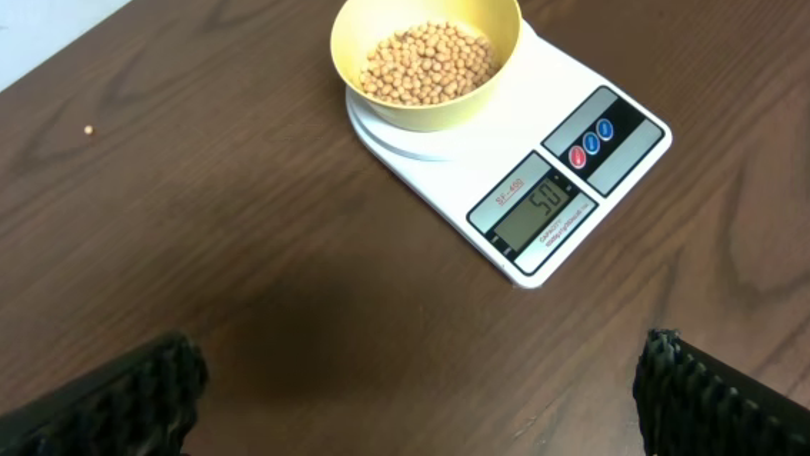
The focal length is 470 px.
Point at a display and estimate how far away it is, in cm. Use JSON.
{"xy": [545, 200], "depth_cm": 29.7}
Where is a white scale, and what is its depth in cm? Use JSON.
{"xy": [523, 175], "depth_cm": 30.3}
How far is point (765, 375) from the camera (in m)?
0.25
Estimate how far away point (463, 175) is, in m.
0.30
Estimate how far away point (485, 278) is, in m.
0.30
